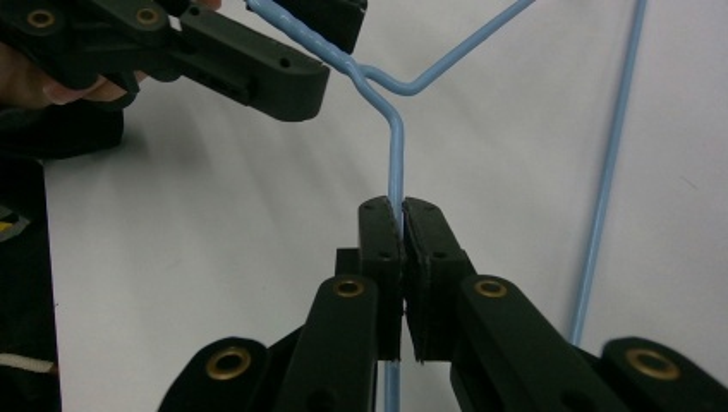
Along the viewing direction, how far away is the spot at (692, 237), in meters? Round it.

Around 0.15 meters.

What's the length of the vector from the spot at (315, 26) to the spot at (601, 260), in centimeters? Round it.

Best guess: 14 centimeters.

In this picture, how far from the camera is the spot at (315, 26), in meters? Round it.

About 0.12 meters from the camera.

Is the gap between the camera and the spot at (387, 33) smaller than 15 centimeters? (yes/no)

No.

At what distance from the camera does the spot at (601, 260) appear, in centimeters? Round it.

Its depth is about 15 centimeters.

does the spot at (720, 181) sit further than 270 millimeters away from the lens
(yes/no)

No.

